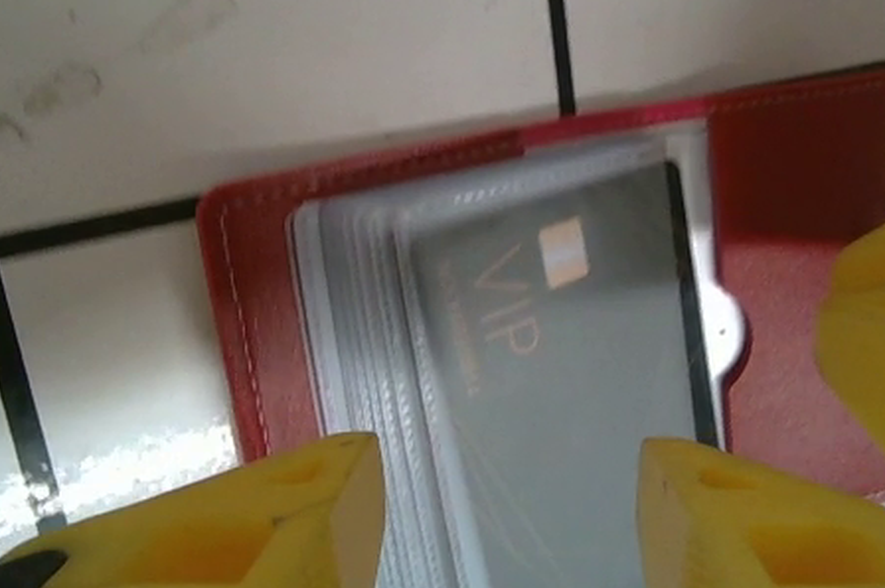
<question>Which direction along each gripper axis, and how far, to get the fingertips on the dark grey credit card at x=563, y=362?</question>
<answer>Right by 0.010 m, down by 0.021 m, forward by 0.047 m.</answer>
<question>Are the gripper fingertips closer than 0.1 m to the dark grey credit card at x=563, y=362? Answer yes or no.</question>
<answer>Yes.</answer>
